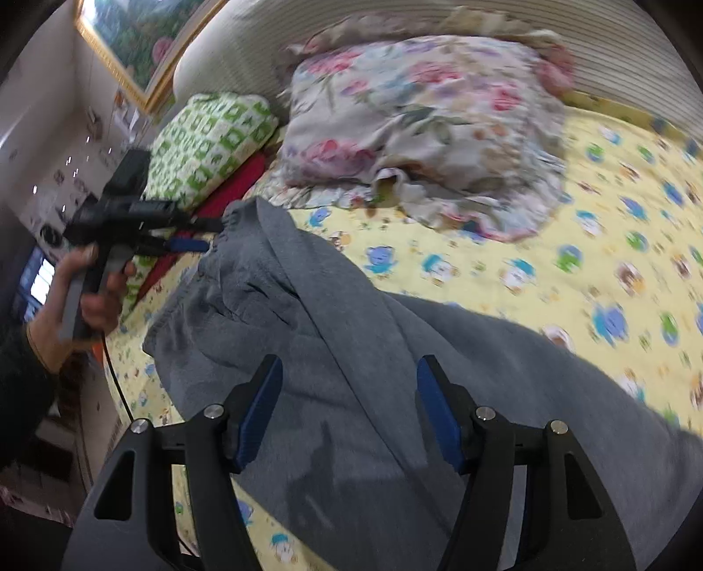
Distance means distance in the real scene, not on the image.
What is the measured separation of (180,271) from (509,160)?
0.569m

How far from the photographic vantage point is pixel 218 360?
0.259 m

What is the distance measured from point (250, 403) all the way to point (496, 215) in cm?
25.8

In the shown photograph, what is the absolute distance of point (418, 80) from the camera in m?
0.233

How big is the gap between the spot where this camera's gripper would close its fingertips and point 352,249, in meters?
0.182

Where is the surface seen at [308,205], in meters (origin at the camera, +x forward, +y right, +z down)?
(0.364, -0.057, -0.118)

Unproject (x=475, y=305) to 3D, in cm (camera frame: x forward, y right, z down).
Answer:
(20.6, 10.5, 1.3)

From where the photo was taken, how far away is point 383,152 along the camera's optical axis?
27.8 centimetres

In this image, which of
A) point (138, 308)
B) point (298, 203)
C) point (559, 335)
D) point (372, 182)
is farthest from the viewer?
point (138, 308)

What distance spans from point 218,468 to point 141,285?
0.575m

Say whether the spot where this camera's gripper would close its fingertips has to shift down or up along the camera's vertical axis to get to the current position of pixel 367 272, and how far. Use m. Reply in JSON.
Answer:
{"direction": "up", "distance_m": 0.054}

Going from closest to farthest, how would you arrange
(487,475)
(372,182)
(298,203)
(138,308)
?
(487,475) < (372,182) < (298,203) < (138,308)

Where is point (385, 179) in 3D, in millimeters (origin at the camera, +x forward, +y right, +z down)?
(297, 42, -129)

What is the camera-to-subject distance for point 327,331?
0.657ft

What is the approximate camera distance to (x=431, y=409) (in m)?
0.091

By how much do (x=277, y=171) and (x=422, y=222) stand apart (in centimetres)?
30.1

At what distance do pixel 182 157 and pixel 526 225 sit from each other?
1.962 feet

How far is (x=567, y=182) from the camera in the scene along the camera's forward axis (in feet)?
0.661

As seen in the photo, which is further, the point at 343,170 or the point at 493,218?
the point at 343,170

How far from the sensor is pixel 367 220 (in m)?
0.304

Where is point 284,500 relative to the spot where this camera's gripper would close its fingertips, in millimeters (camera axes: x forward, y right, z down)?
(35, -53, 134)

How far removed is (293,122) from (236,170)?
0.193 m

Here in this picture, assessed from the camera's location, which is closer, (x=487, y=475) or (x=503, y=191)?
(x=487, y=475)

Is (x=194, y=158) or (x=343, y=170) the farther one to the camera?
(x=194, y=158)

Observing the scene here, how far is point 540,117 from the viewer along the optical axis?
20.1 cm

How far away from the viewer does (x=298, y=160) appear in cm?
35.7

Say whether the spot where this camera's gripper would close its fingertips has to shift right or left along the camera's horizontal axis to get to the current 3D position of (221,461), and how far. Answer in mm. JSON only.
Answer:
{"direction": "left", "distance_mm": 35}
